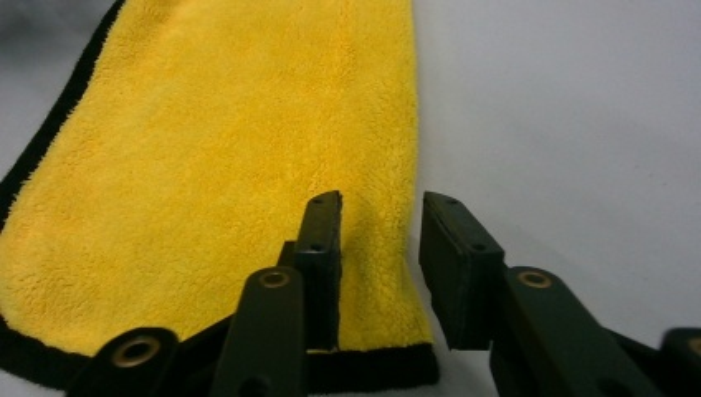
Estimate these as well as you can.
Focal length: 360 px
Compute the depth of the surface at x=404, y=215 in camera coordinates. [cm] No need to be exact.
around 11 cm
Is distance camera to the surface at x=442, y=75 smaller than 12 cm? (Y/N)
N
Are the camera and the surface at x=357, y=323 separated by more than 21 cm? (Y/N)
N
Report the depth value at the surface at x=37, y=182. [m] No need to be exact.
around 0.14 m
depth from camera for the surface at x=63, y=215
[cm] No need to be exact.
around 13 cm
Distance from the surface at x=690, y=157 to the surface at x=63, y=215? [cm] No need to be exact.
around 23 cm
